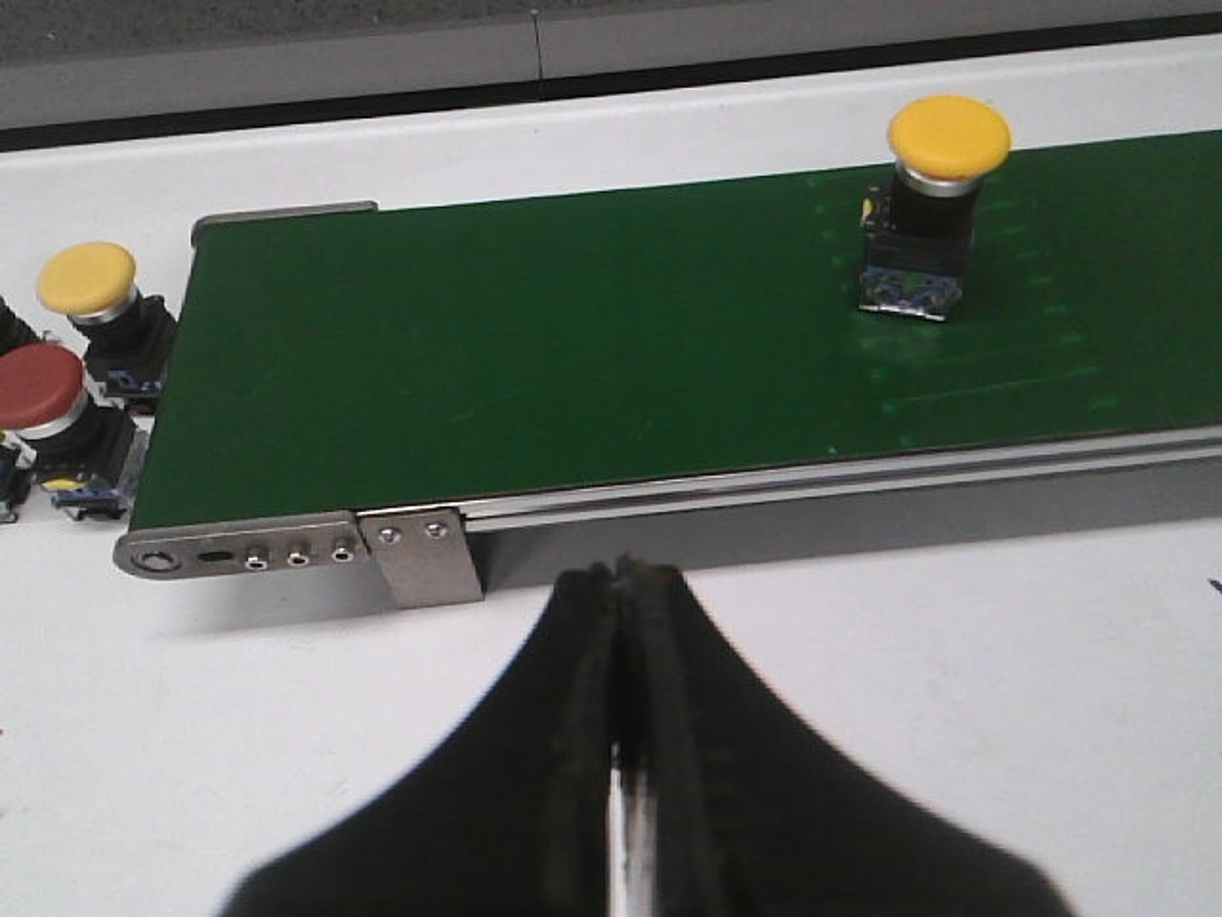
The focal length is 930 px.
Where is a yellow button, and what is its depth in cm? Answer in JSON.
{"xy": [951, 138], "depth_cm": 30.9}
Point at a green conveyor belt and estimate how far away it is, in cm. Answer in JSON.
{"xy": [434, 354], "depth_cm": 35.4}
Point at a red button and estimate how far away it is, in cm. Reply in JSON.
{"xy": [41, 373], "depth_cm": 34.5}
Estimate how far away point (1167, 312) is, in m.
0.352
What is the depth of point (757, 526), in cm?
38.5
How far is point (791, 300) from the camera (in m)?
0.363
